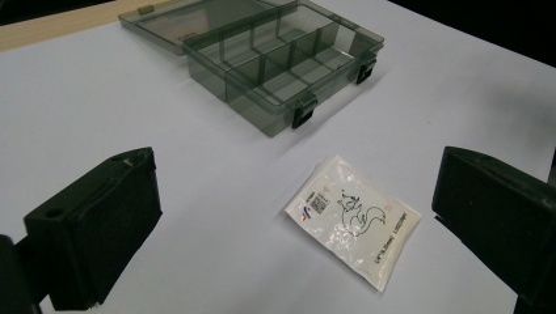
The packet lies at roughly 0.223 meters from the camera.
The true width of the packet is 0.088 meters.
